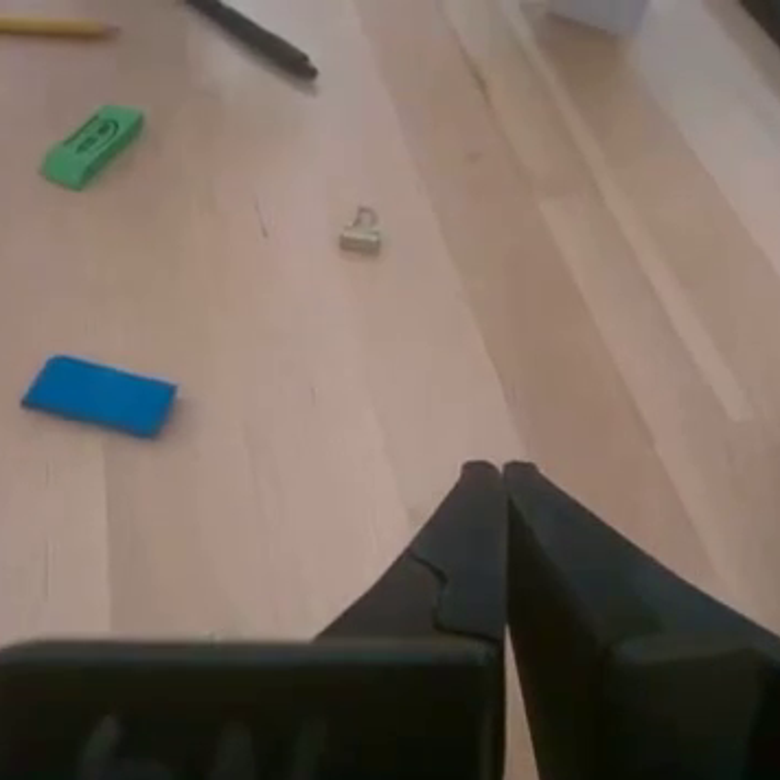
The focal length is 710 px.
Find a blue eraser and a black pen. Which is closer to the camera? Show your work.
Blue eraser: pixel (84, 391), depth ≈ 24.1 cm
Black pen: pixel (279, 51), depth ≈ 35.9 cm
Compare the depths: 24.1 < 35.9
Answer: blue eraser
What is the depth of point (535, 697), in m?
0.08
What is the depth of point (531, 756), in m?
0.20
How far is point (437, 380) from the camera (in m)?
0.26
